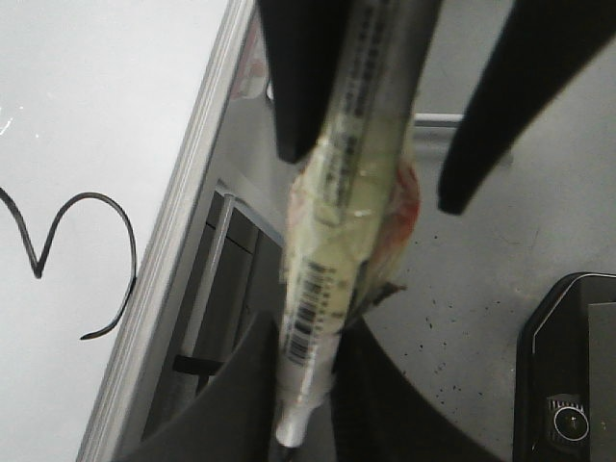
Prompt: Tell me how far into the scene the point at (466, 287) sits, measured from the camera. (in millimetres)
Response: 1015 millimetres.

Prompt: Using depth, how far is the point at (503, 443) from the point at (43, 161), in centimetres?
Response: 93.3 centimetres.

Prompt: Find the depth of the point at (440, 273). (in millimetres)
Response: 1041 millimetres.

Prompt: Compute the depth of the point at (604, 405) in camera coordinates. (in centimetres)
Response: 68.5 centimetres.

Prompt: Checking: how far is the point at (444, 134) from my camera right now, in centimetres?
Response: 116.1 centimetres.

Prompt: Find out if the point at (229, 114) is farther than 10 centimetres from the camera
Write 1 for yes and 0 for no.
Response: 1

